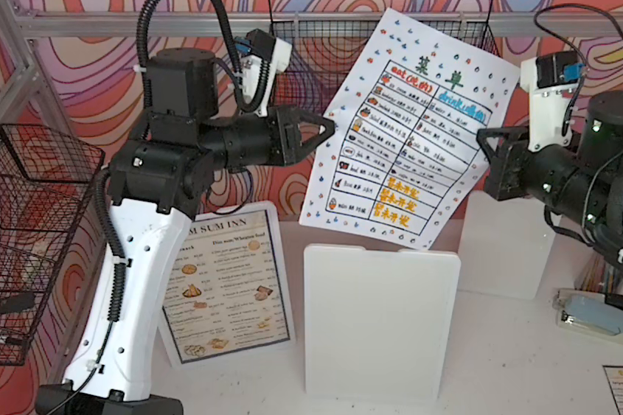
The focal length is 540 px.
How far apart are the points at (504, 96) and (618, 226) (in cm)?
22.0
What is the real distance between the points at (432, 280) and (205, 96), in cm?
41.6
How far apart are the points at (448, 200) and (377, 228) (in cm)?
10.6
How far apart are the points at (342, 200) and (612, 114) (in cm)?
35.5
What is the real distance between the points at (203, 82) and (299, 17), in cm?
43.1
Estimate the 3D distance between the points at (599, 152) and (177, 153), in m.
0.38
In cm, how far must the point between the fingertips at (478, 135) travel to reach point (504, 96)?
5.6
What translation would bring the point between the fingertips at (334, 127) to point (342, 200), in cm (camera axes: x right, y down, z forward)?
1.0, 8.4, 4.8
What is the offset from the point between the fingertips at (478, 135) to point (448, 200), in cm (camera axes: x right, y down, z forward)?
-2.2, 6.9, 7.1
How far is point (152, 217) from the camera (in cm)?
49.2
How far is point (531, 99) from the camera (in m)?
0.54
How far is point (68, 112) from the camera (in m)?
1.04
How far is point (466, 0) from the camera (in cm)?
91.0
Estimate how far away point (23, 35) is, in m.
0.90
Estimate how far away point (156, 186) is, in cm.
49.5
